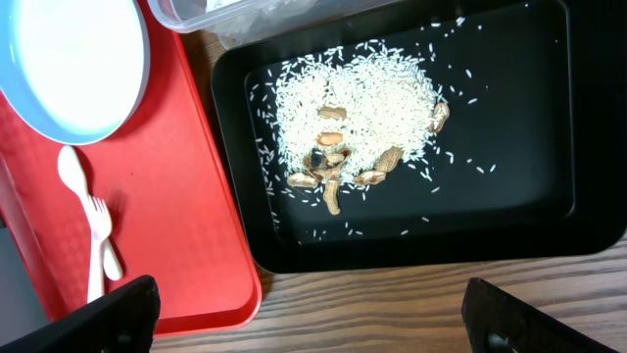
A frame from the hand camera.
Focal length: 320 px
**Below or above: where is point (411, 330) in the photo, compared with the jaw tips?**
Below

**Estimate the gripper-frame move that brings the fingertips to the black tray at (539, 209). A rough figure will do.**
Right by 179 mm, then down by 55 mm, then forward by 144 mm

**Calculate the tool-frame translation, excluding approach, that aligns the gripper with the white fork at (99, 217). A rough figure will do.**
Left by 233 mm, then down by 114 mm

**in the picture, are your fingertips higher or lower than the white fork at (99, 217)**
Lower

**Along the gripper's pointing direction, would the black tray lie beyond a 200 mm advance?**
No

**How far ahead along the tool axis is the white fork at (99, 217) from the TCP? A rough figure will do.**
222 mm

